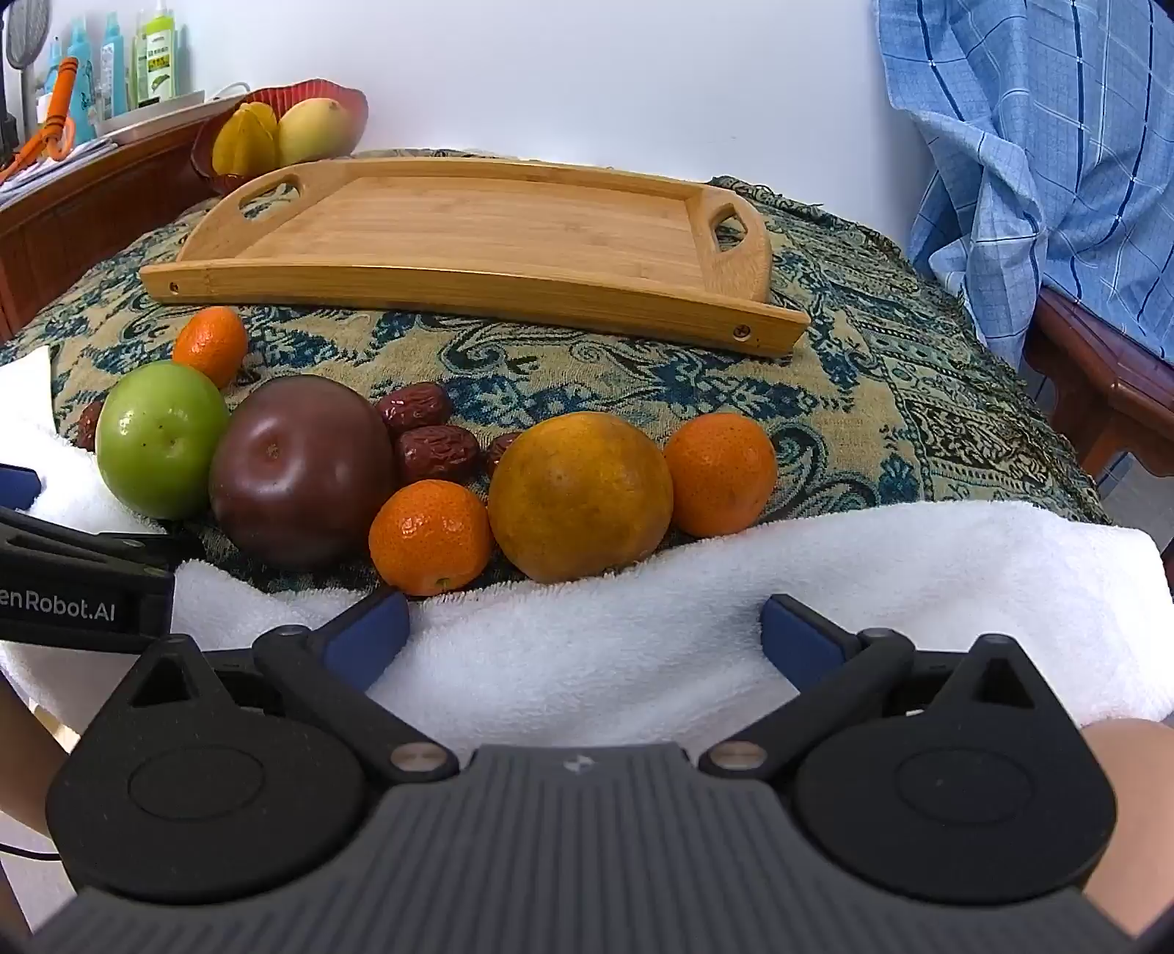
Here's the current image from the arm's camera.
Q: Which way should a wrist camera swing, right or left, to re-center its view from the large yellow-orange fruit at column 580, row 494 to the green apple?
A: Left.
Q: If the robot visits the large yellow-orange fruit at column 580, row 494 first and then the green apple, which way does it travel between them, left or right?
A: Left.
